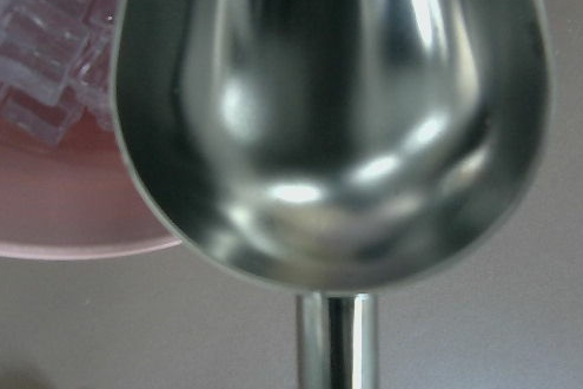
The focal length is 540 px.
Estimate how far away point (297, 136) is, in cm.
14.4
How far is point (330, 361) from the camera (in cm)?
9.9
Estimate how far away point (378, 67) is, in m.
0.149
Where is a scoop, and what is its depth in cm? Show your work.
Pixel: (332, 80)
Edge pixels: (137, 181), (528, 179)
Apparent size = √((528 - 137)² + (181 - 179)²) = 391 px
Actual size ≈ 10.1 cm
Depth = focal length × actual size / apparent size = 540 × 10.1 / 391 = 13.9 cm
